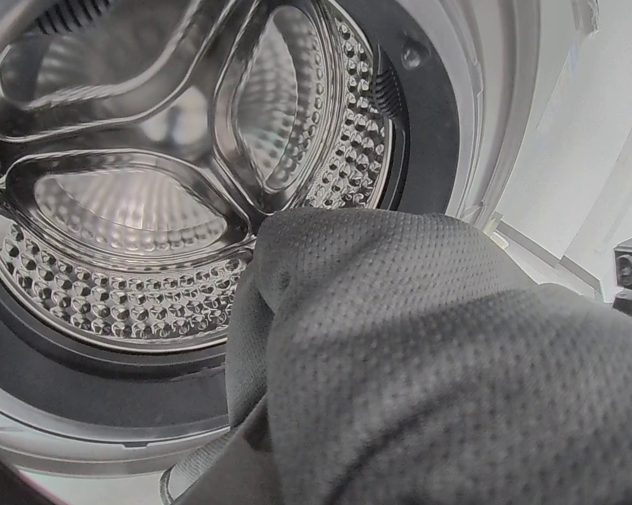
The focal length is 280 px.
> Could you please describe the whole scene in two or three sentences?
The photo looks into a shiny metal washing machine drum with a dimpled inner wall and a dark rubber seal around its opening. A piece of grey, textured fabric fills the lower right of the view, in front of the opening. Pale surfaces are visible in the background on the right.
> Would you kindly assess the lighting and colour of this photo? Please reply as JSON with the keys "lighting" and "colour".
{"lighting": "bright, with reflections on the shiny metal", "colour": "mostly muted greys and whites"}
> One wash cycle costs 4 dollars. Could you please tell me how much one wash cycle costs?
One wash cycle costs 4 dollars.
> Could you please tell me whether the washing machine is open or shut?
It is open.
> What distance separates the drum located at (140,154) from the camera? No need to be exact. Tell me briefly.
Depth: 12 inches.
